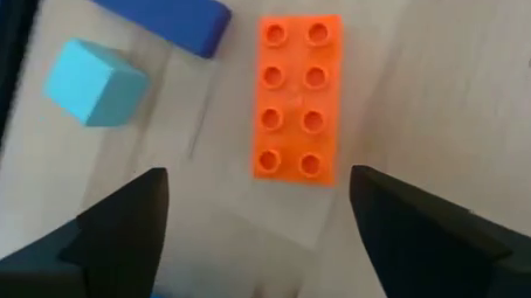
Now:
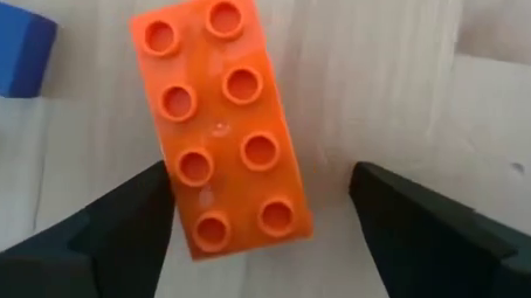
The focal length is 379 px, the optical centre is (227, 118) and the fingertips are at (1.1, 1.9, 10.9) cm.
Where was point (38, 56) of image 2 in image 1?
[215, 31]
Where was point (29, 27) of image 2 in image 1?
[213, 11]
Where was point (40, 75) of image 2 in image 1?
[215, 44]
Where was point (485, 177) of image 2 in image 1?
out of view
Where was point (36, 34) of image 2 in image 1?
[217, 16]
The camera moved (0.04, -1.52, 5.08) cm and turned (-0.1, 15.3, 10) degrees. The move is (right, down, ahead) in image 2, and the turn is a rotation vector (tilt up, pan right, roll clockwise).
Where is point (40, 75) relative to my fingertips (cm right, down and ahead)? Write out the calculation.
In image 1: (215, 44)
Lens distortion: small
Corrected for the turn = (215, 44) rotated by (0.1, -15.3, -10) degrees = (97, 52)
Shift in x = 97 - 40 = 57 px
Pixels from centre = 97 - 227 = -130 px
Depth = (focal length * move right - pixels from centre * move ahead) / shift = (379 * 0.04 - (-130) * 5.08) / 57 = (15.16 - (-660.4)) / 57 = 675.56 / 57 = 11.9 cm
Right of the camera = (x - centre x) * depth / focal length = (40 - 227) * 11.9 / 379 = -5.9 cm
Down from the camera = (y - centre y) * depth / focal length = (75 - 118) * 11.9 / 379 = -1.4 cm
From the fingertips = (right, down, depth) - fingertips = (-5.9, -1.4, 11.9) - (1.1, 1.9, 10.9) = (-7.0, -3.3, 1.0) cm
Would the fingertips close on that exact spot? no
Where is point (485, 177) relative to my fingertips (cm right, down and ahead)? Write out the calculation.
In image 1: out of view, so can't triangulate
Estimated depth ~ 10.5 cm
Right of the camera = (x - centre x) * depth / focal length = (485 - 227) * 10.5 / 379 = 7.1 cm
Down from the camera = (y - centre y) * depth / focal length = (177 - 118) * 10.5 / 379 = 1.6 cm
From the fingertips = (right, down, depth) - fingertips = (7.1, 1.6, 10.5) - (1.1, 1.9, 10.9) = (6.0, -0.3, -0.4) cm
Would the fingertips close on that exact spot? no
